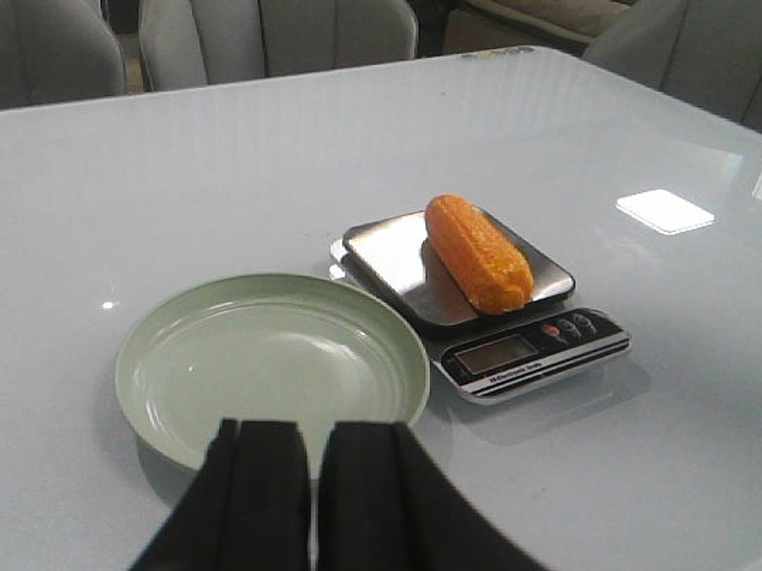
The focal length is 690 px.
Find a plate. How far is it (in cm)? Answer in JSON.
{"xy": [304, 349], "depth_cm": 48.1}
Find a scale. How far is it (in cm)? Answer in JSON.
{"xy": [495, 359], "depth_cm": 45.9}
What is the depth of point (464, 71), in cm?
100.4
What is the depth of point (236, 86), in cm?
92.1
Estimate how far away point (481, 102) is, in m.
0.91
